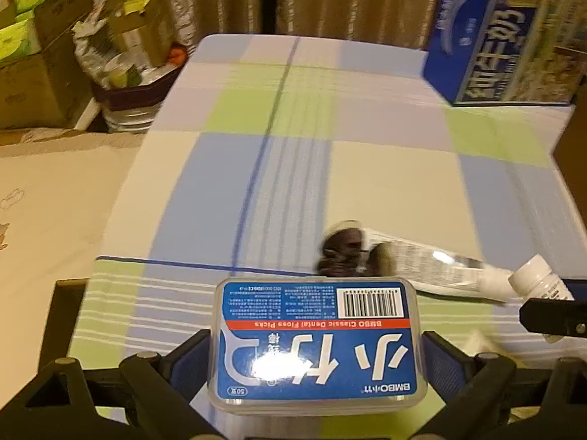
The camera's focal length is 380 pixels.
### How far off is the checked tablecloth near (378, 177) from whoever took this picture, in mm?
374

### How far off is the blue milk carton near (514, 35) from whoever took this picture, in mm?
389

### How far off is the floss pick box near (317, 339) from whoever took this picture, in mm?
140

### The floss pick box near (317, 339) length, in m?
0.080

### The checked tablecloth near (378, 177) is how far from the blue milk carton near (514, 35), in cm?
28.3

